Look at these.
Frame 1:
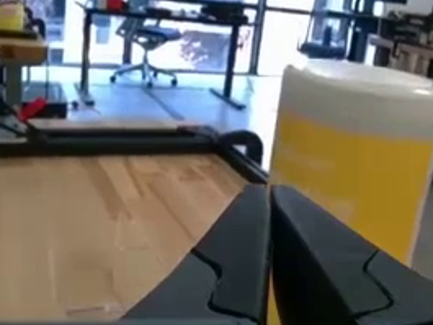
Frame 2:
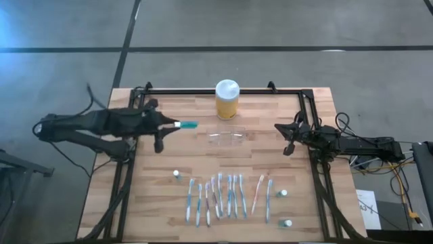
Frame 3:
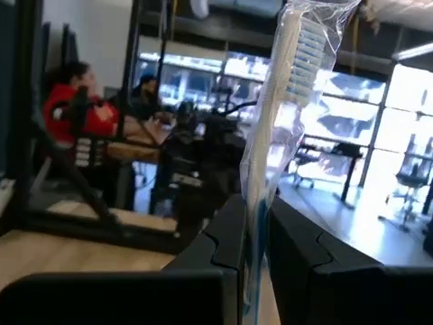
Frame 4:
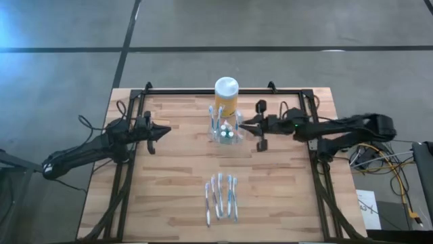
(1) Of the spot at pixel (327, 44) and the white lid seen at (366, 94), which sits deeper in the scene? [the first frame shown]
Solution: the spot at pixel (327, 44)
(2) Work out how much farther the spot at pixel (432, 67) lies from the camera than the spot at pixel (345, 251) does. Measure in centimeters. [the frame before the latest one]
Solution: around 408 cm
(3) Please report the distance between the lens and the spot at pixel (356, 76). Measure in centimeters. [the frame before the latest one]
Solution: around 431 cm
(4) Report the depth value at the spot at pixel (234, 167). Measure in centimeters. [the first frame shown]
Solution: around 78 cm
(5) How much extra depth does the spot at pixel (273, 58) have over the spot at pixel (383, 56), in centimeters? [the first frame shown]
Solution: around 137 cm
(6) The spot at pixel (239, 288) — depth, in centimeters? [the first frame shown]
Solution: around 7 cm
